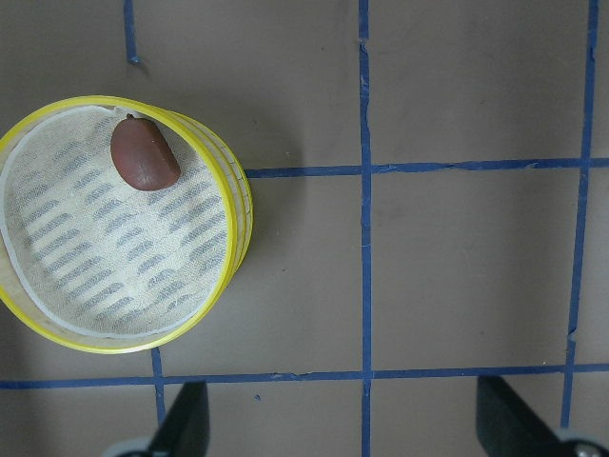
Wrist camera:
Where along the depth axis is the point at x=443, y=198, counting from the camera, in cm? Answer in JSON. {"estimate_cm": 48.3}
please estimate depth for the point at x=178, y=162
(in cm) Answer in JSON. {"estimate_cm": 39.1}
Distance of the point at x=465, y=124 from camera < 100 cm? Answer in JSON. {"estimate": true}
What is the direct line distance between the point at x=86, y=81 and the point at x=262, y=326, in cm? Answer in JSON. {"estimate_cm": 32.7}
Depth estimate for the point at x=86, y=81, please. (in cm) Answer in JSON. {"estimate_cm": 46.4}
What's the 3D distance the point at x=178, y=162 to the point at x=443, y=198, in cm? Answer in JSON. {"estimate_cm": 28.1}
